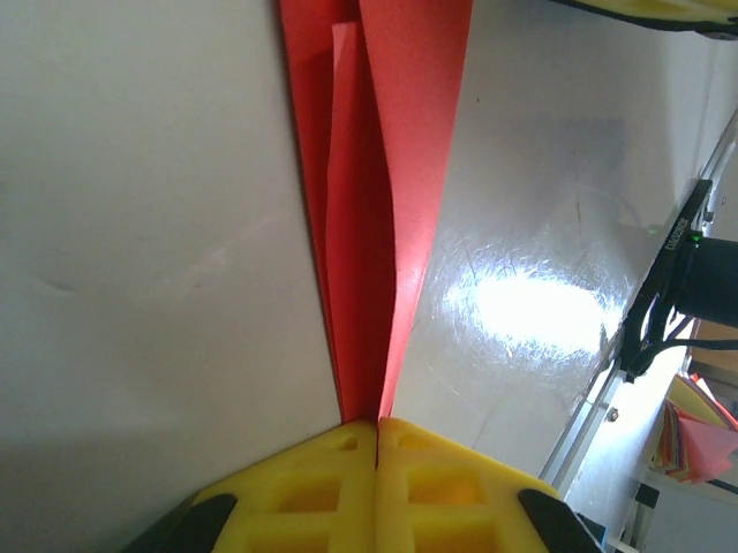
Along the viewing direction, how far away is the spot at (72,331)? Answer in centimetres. About 4.8 centimetres
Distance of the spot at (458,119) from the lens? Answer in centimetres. About 9.2 centimetres
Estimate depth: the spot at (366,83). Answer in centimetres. About 6.6 centimetres
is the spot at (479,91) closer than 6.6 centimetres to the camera No
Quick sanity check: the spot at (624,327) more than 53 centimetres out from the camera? No
